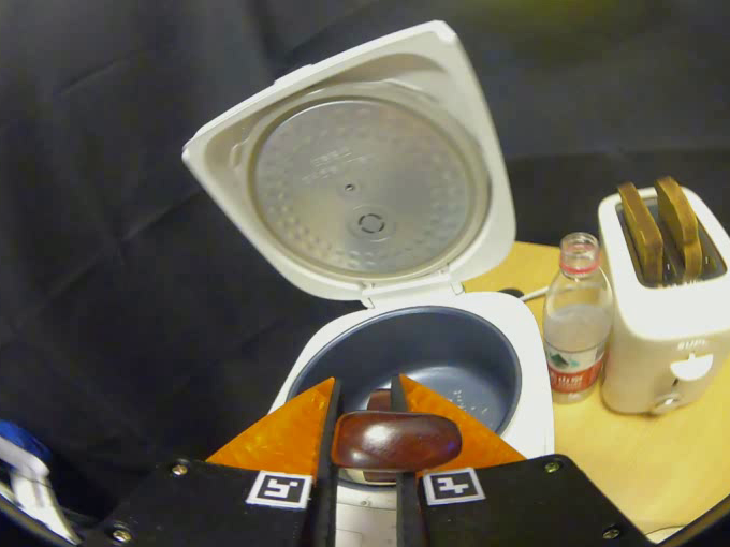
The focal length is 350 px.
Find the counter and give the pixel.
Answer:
(684, 456)

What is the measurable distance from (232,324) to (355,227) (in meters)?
0.940

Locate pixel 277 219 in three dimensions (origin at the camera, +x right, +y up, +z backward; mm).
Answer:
(-73, 51, -280)

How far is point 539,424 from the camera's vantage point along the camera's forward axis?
6.76 inches

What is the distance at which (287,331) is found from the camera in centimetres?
116.2

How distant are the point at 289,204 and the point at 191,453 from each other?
1023 mm

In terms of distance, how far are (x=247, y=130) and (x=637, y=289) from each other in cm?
32.4

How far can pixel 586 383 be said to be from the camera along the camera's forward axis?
0.888 ft

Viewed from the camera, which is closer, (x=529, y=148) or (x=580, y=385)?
(x=580, y=385)

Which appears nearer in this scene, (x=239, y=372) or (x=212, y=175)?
(x=212, y=175)

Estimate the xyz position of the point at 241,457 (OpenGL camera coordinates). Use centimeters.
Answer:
(-3.6, -6.3, -8.4)

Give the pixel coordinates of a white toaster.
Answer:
[679, 306]

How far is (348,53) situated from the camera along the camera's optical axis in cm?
17.3

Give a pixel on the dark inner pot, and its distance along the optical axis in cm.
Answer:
(425, 359), 30.6 cm

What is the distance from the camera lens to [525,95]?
0.406 metres

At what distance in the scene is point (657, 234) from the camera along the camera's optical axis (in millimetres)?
199

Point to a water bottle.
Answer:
(574, 316)

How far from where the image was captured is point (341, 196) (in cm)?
25.6

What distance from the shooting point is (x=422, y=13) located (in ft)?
1.296

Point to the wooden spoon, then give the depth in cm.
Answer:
(393,440), 8.1 cm

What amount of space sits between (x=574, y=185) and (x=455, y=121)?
388 mm

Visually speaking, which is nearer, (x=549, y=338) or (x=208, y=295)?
(x=549, y=338)
